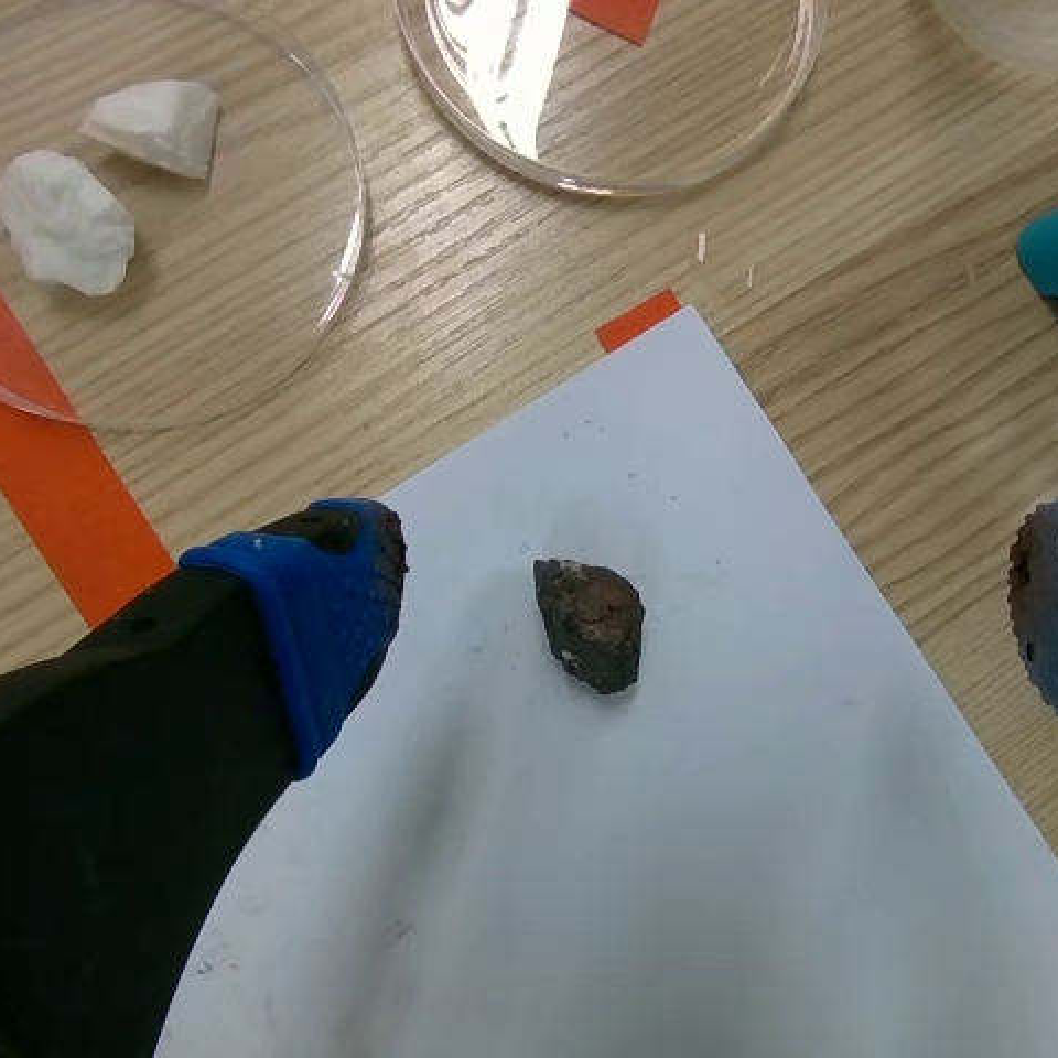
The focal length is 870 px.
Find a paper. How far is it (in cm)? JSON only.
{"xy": [761, 884], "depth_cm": 17.8}
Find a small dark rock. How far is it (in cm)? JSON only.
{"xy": [589, 624], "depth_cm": 15.8}
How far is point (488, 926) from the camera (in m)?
0.171
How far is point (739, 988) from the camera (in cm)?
17.5
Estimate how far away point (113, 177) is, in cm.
17.4
